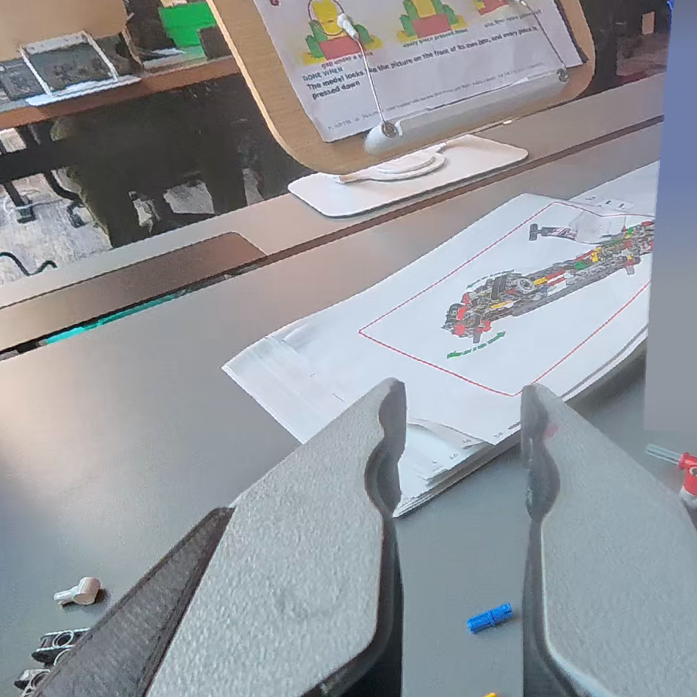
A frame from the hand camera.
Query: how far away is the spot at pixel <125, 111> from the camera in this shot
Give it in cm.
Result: 173.7 centimeters
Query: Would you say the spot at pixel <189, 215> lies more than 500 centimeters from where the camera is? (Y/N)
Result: N
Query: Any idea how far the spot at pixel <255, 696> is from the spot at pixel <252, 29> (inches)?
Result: 20.0 inches
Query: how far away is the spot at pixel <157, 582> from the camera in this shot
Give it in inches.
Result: 3.3 inches
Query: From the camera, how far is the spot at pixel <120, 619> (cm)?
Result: 7.9 centimeters
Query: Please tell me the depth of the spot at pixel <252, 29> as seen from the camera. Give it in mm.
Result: 501 millimeters
